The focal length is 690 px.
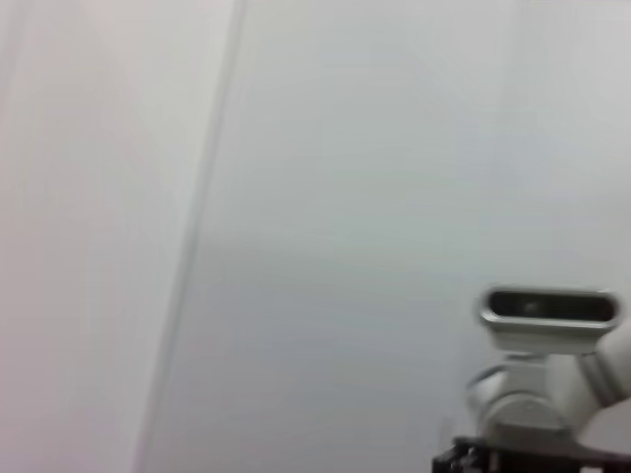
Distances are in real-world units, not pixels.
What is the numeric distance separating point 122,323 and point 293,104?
0.405 m

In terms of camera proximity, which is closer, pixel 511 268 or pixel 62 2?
pixel 62 2

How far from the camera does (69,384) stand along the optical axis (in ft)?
2.620

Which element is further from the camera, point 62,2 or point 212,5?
point 212,5

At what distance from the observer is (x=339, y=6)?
1.061 metres

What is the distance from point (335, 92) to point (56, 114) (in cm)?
43.6

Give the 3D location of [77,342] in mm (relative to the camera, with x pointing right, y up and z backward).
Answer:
(-274, -122, -803)

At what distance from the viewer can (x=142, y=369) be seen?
37.52 inches

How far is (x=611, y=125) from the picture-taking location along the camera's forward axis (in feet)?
3.335

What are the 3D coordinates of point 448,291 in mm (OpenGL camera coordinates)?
(183, -76, -951)

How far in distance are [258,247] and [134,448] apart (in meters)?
0.325

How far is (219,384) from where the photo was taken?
972mm

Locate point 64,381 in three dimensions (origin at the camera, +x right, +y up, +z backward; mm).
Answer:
(-284, -165, -789)

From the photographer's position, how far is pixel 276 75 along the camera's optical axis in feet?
3.451

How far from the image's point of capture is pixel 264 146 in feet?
3.383

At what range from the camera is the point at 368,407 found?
3.059ft

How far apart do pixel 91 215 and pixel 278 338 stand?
1.043 feet

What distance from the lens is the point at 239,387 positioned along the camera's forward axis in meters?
0.967

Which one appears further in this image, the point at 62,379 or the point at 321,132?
the point at 321,132

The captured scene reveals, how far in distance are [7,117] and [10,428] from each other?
317 millimetres

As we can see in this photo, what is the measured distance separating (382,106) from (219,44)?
267 mm
